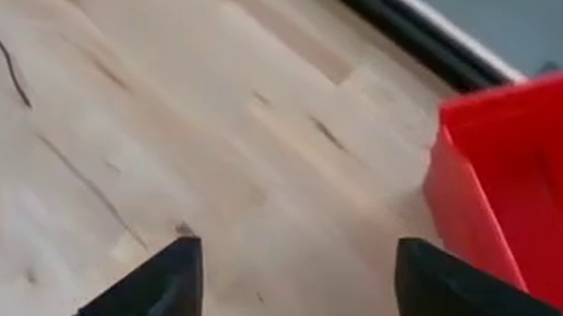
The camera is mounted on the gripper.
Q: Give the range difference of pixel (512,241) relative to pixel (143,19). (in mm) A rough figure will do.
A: -62 mm.
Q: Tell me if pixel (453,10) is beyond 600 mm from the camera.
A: Yes.
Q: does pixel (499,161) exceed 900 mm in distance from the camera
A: No.
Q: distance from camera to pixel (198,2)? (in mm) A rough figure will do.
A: 451 mm.
